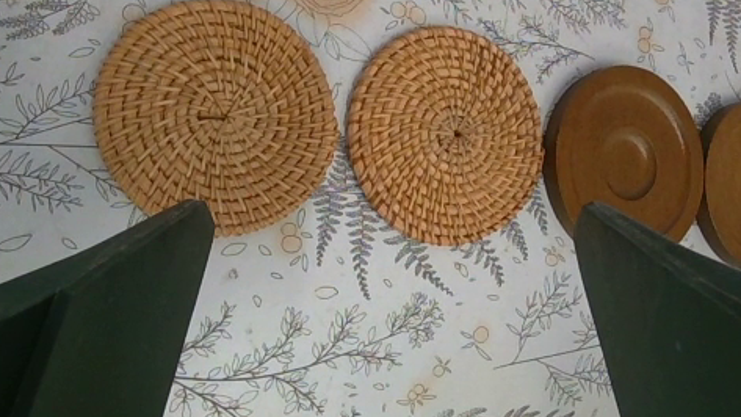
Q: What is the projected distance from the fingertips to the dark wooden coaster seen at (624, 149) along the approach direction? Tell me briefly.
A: 5.2 inches along the approach axis.
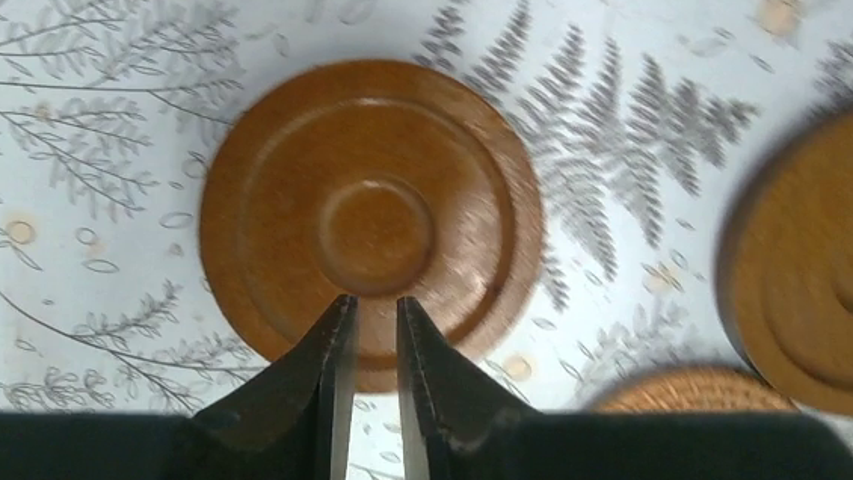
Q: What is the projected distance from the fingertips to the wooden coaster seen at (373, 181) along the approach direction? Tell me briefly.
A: 2.0 inches along the approach axis.
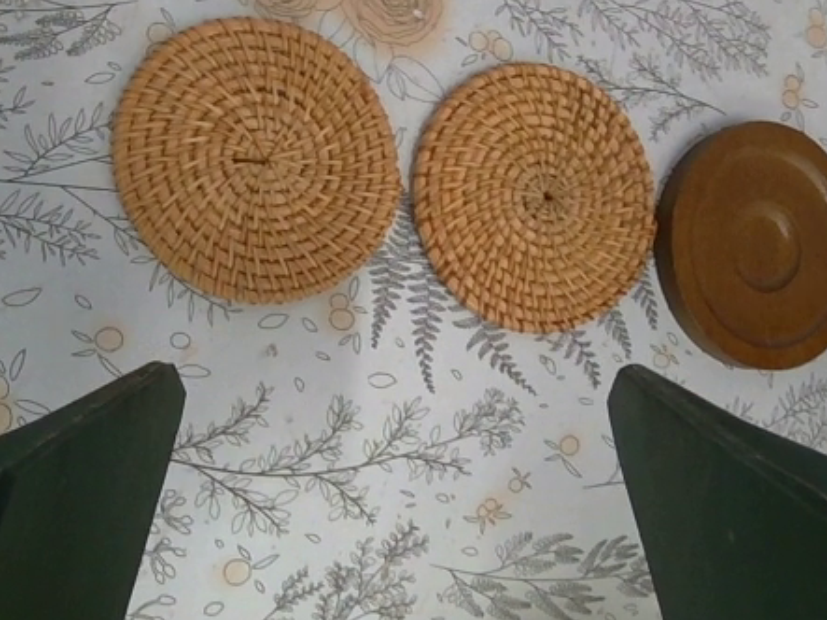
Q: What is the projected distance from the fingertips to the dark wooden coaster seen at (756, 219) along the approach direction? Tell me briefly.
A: 5.8 inches along the approach axis.
